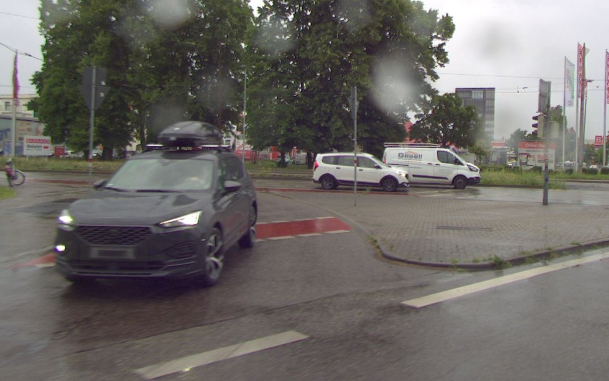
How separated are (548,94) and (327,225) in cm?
1157

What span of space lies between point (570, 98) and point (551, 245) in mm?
51821

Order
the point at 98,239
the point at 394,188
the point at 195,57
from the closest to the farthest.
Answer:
the point at 98,239 → the point at 394,188 → the point at 195,57

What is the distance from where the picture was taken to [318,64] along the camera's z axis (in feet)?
154

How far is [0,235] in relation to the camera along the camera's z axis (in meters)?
10.4

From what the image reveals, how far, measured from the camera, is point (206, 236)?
6314 mm

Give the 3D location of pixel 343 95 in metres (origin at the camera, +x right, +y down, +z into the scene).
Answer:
(3.58, -8.26, 48.23)

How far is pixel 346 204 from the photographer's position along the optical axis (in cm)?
1752

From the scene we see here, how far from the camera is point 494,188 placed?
25.4 m

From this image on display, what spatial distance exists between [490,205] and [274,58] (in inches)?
1431

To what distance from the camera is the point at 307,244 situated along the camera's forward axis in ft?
31.3

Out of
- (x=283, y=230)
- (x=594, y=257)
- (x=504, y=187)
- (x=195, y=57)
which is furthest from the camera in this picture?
(x=195, y=57)

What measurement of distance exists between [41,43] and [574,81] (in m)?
57.4

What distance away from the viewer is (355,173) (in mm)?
24135

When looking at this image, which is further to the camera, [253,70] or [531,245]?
[253,70]

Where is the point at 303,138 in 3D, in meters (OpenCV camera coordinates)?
(-0.03, -4.51, 48.57)

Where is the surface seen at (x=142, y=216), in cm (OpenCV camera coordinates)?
(-178, 27, 601)

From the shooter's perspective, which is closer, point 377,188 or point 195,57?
point 377,188

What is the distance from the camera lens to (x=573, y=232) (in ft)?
36.4

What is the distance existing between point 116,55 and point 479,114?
1574 inches

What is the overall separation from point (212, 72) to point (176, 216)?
200ft

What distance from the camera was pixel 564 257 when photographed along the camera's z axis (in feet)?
28.5

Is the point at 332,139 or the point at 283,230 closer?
the point at 283,230
